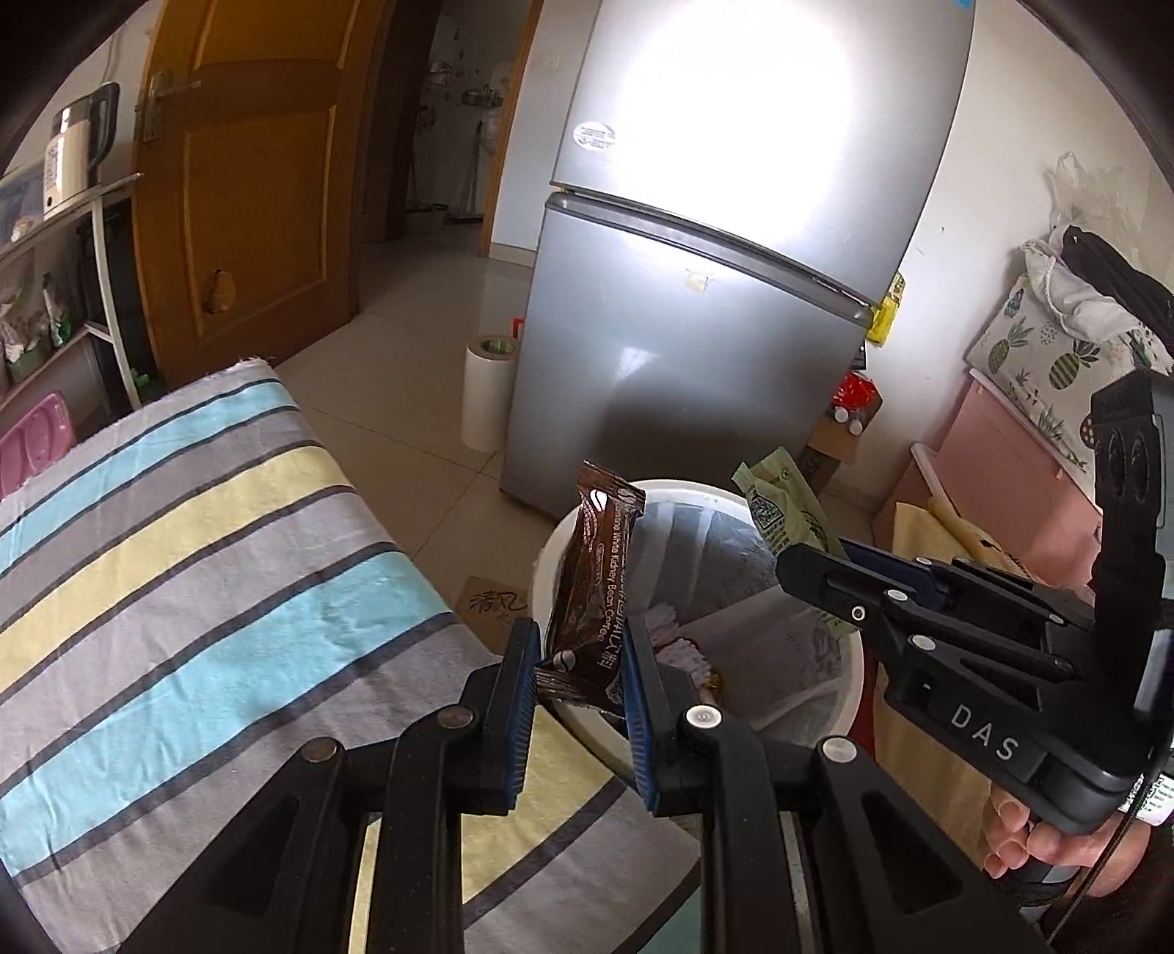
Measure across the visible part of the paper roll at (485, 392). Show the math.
Actual size ~ 27.2 cm
Edges: (478, 451), (494, 334)
Size in pixels = sqrt((494 - 478)**2 + (451 - 334)**2) = 118 px
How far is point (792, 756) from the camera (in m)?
0.069
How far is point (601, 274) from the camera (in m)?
0.559
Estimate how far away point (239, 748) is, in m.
0.121
